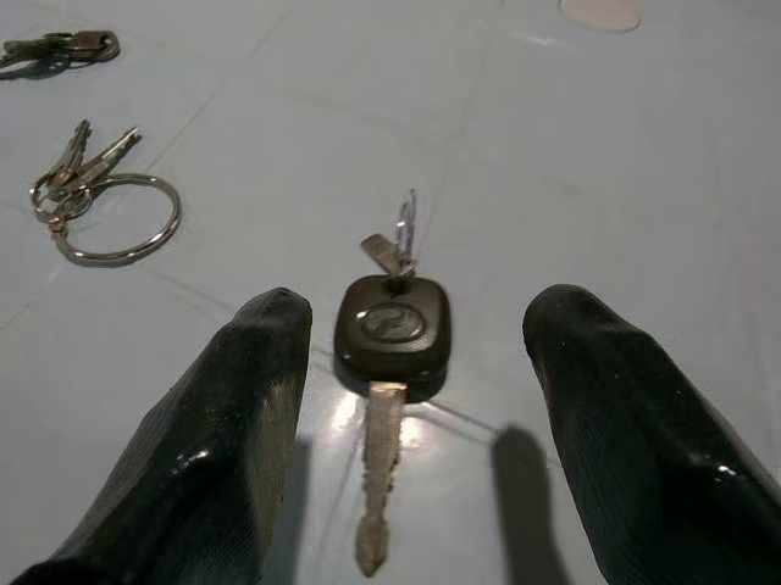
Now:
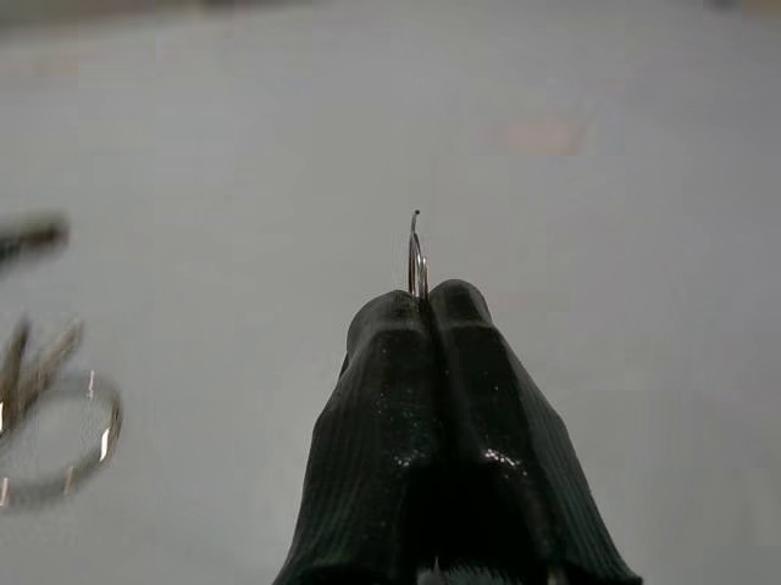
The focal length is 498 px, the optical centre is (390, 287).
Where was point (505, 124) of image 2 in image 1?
[555, 22]
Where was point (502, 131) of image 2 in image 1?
[551, 27]
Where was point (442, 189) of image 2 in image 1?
[488, 74]
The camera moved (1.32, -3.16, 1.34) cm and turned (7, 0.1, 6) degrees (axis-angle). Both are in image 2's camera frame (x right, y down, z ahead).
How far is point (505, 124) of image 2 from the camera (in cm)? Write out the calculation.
Same point in image 1: (555, 22)
Lens distortion: small
With the camera's turn undone = (555, 22) rotated by (-7, -0.1, -6) degrees = (521, 81)
Disparity in y = 81 - 124 = -43 px
Pixels from centre = 81 - 287 = -206 px
Depth = (focal length * move down - pixels from centre * move ahead) / disparity = (498 * (-3.16) - (-206) * 1.34) / (-43) = (-1573.68 - (-276.04)) / (-43) = -1297.64 / (-43) = 30.2 cm
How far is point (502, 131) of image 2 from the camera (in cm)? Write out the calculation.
Same point in image 1: (551, 27)
Lens distortion: small
With the camera's turn undone = (551, 27) rotated by (-7, -0.1, -6) degrees = (518, 86)
Disparity in y = 86 - 131 = -45 px
Pixels from centre = 86 - 287 = -201 px
Depth = (focal length * move down - pixels from centre * move ahead) / disparity = (498 * (-3.16) - (-201) * 1.34) / (-45) = (-1573.68 - (-269.34)) / (-45) = -1304.34 / (-45) = 29.0 cm
